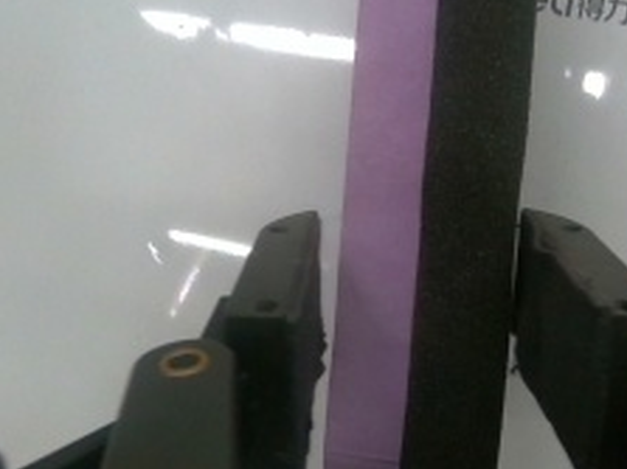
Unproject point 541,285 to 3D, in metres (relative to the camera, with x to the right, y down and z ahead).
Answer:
(0.033, 0.007, 0.086)

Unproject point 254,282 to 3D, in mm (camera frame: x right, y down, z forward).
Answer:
(-8, 7, 85)

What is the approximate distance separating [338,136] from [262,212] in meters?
0.03

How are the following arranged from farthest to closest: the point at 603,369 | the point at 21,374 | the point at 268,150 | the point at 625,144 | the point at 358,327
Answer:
the point at 21,374 > the point at 268,150 > the point at 625,144 > the point at 358,327 > the point at 603,369

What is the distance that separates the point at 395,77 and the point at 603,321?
4.6cm

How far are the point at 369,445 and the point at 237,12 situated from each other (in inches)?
4.32

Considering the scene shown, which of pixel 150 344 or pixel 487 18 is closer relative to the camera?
pixel 487 18

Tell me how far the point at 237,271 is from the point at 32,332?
0.206ft

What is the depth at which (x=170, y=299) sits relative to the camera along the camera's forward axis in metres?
0.16

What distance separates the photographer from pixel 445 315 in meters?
0.09

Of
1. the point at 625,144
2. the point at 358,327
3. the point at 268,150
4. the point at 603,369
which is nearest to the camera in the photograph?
the point at 603,369

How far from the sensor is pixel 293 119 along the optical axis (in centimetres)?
15.1

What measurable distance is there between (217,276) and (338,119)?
50 mm

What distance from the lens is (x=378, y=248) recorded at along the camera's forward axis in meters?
0.09

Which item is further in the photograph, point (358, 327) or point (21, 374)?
point (21, 374)

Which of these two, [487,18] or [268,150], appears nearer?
[487,18]

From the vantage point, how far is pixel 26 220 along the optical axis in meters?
0.17

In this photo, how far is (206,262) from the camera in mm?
159

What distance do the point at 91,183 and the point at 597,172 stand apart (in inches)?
5.01

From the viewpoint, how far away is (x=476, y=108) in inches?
3.48

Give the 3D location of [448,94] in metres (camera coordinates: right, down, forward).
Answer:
(0.020, -0.021, 0.089)

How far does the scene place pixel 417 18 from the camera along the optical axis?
0.09m

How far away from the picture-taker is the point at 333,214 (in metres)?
0.15
